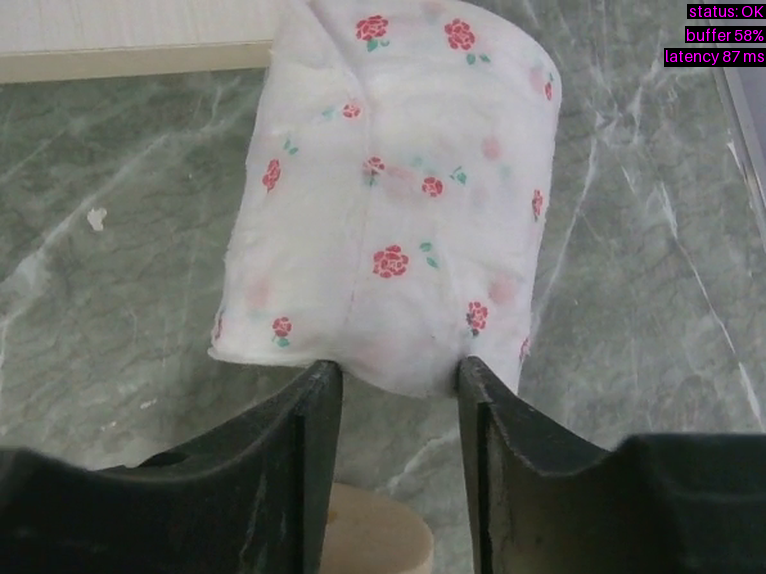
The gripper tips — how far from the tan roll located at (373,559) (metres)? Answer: My estimate: 0.055 meters.
